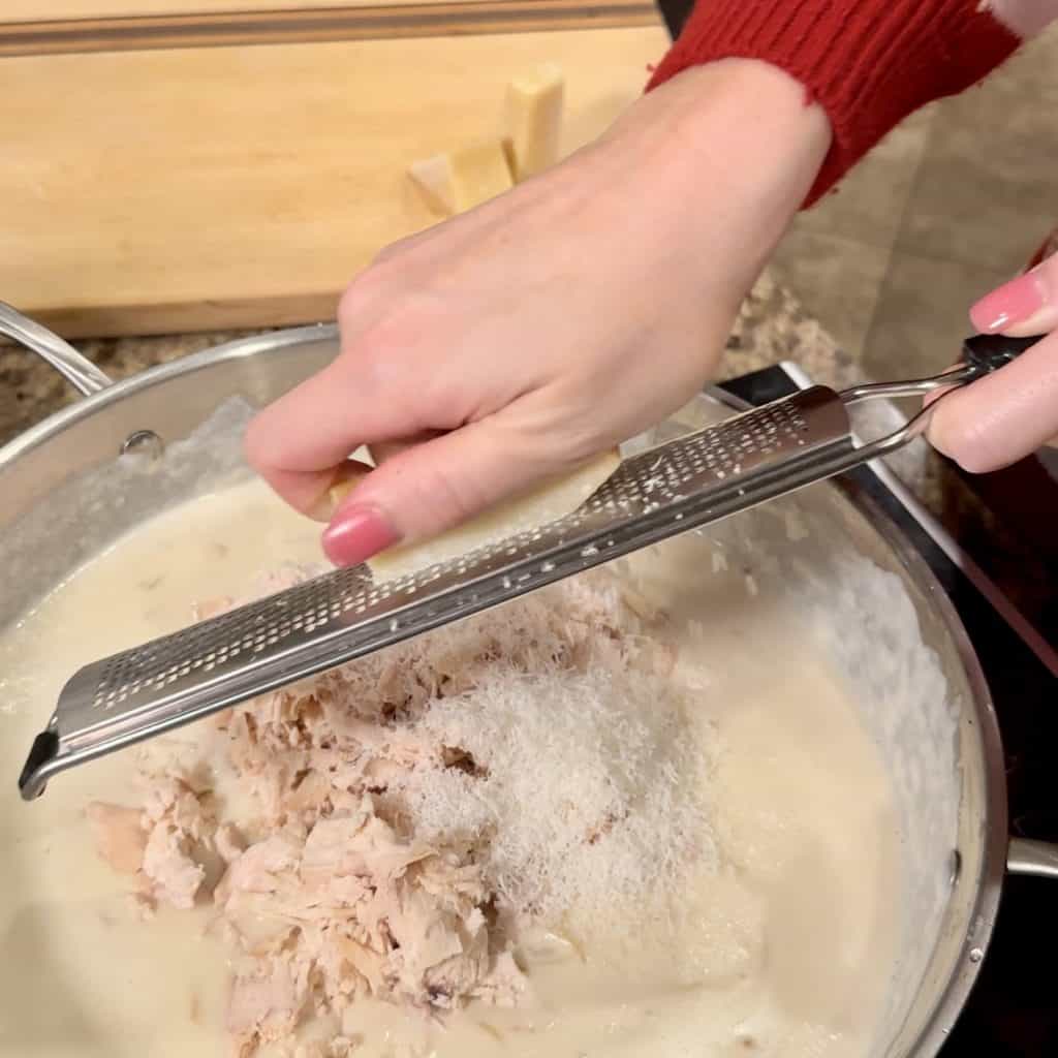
Measured end to end, the block of cheese at column 496, row 519 is approximately 67mm.
